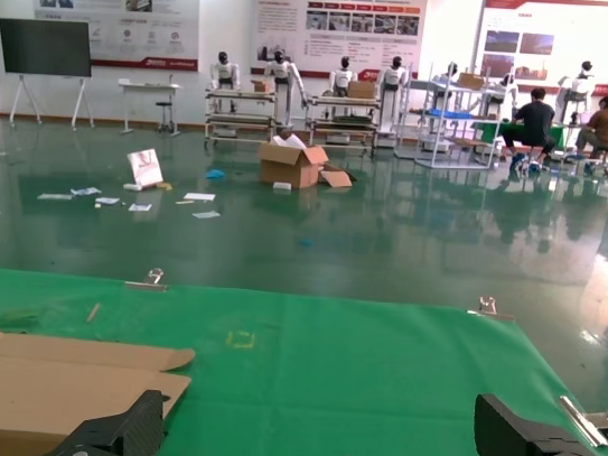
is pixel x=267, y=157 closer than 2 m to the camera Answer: Nope.
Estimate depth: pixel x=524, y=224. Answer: About 4.09 m.
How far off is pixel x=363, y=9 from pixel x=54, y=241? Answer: About 5.71 m.
